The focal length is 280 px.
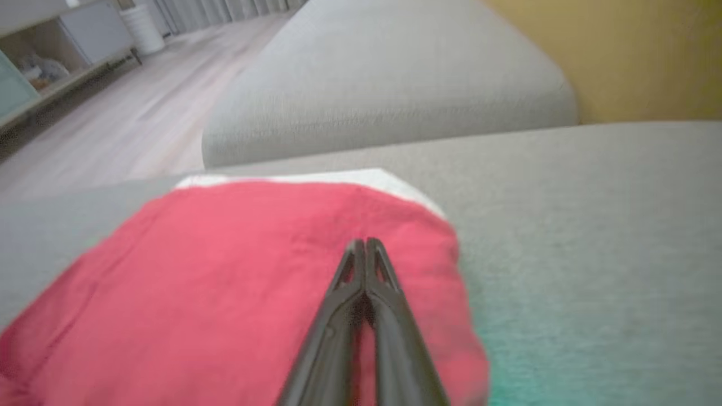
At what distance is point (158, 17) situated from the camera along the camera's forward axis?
2750 mm

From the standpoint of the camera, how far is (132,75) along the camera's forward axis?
2032 mm

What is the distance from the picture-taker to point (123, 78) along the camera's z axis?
202.8cm

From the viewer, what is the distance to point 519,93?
1.117 ft

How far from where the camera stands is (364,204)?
0.495ft

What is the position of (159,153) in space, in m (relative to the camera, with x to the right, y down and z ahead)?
(-0.815, -0.293, 1.105)

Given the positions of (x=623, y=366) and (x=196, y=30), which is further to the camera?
(x=196, y=30)

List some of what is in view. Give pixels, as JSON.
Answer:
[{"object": "folded garment", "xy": [225, 271]}]

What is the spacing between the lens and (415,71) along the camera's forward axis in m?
0.37

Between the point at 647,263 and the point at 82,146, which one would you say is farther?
the point at 82,146

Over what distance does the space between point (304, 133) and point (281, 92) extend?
81 mm

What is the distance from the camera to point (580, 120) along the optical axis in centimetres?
40.5

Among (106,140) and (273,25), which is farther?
(273,25)

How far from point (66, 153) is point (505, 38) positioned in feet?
6.10

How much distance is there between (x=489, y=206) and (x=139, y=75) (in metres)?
2.76

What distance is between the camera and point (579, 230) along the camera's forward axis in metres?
0.14

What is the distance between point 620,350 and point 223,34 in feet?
10.70

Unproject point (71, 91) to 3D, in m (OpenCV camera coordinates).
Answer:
(-2.294, -1.064, 2.070)
